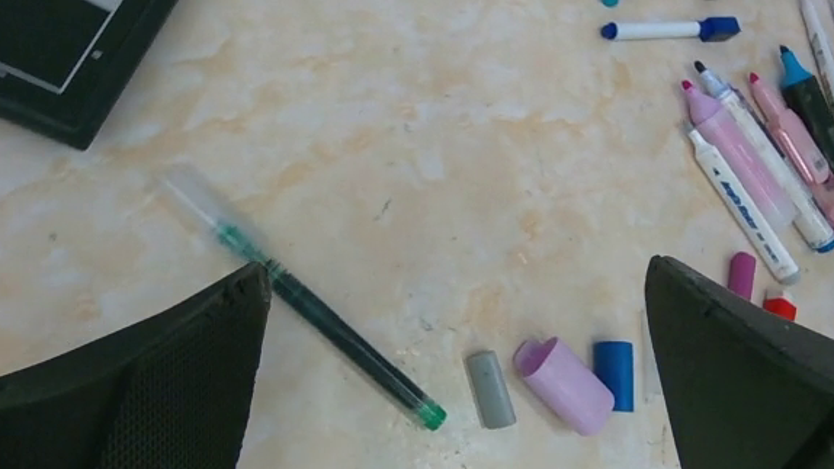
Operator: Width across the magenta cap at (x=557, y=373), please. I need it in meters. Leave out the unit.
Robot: 0.023
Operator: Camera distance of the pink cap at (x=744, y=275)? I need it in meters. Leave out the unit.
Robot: 0.340
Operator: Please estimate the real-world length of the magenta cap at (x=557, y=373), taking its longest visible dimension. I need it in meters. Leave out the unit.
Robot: 0.047
